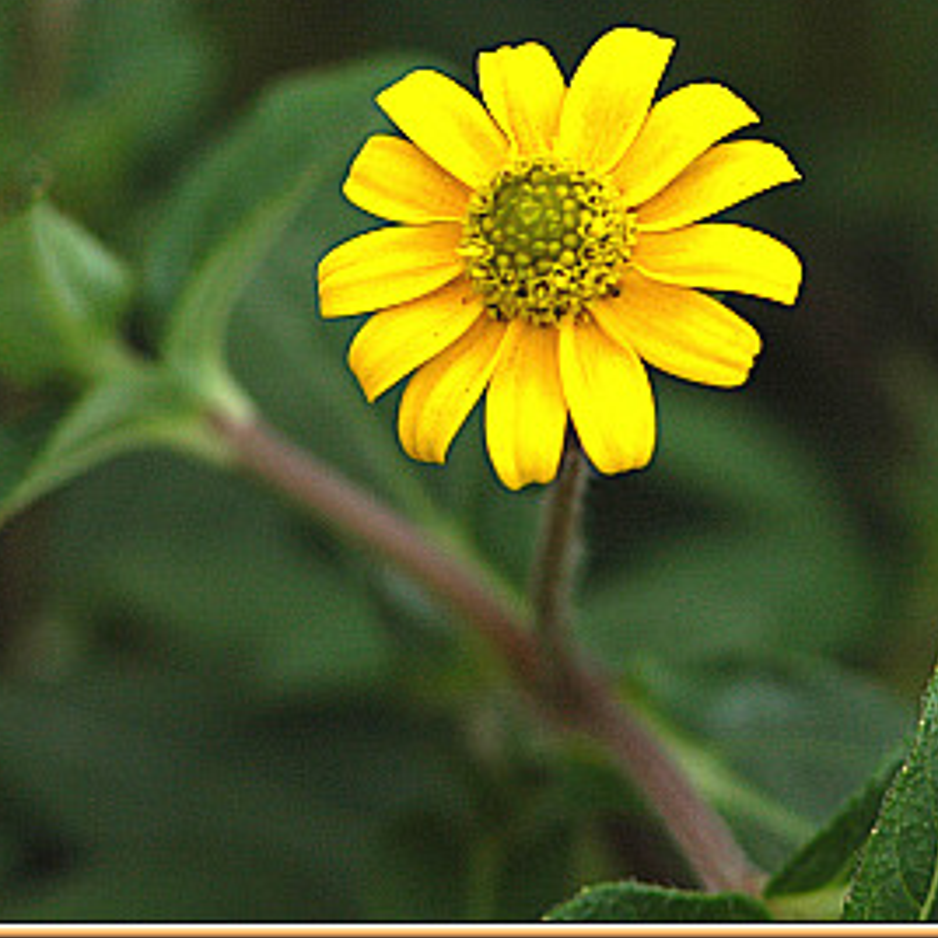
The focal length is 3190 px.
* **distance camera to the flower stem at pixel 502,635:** 5.6 in
